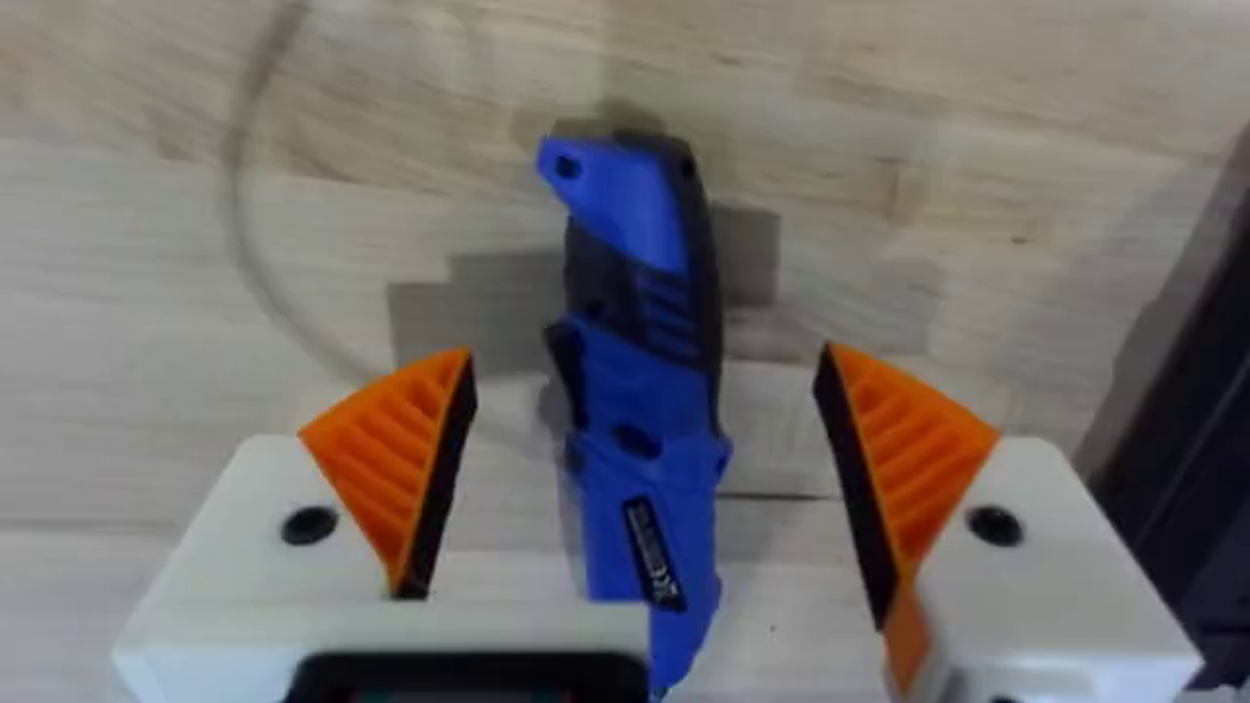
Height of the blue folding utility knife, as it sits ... 0.046 m
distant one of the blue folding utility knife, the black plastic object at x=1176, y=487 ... The black plastic object
